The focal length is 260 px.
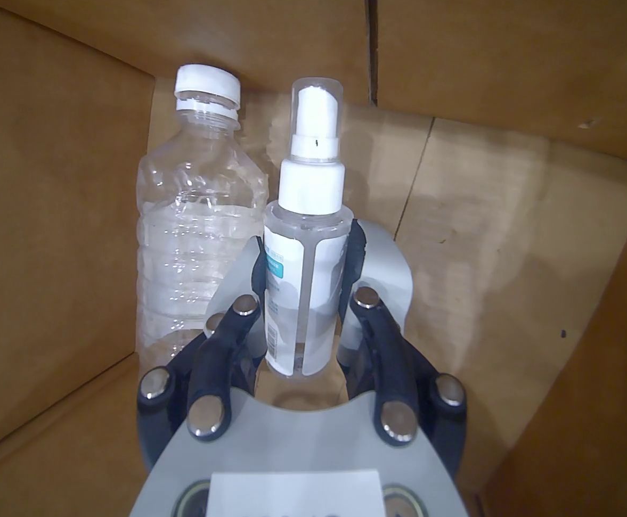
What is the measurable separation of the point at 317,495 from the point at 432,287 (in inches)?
4.73

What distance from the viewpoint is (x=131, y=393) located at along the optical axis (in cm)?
17.8

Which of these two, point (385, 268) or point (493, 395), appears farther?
point (493, 395)

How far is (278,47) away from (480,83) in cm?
7.6

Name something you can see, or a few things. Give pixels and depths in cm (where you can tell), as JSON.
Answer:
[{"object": "water bottle", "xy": [190, 227]}, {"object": "spray bottle", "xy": [310, 184], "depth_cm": 9.2}, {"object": "box", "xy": [510, 51], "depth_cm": 6.5}]

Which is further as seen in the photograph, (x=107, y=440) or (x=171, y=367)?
(x=107, y=440)

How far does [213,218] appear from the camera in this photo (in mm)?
117

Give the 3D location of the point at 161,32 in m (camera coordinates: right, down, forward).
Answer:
(-0.063, -0.092, 0.092)

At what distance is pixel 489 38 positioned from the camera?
62mm

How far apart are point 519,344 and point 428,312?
5.2 cm

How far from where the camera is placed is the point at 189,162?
0.112 m

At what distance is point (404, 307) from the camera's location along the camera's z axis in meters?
0.089

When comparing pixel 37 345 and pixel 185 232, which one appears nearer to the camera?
pixel 185 232

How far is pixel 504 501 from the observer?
0.480 ft

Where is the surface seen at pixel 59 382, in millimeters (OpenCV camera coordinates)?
(-166, 82, 156)

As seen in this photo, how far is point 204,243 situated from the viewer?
4.71 inches

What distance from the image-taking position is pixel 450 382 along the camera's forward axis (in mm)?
69

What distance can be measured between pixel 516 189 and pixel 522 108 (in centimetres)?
4.1
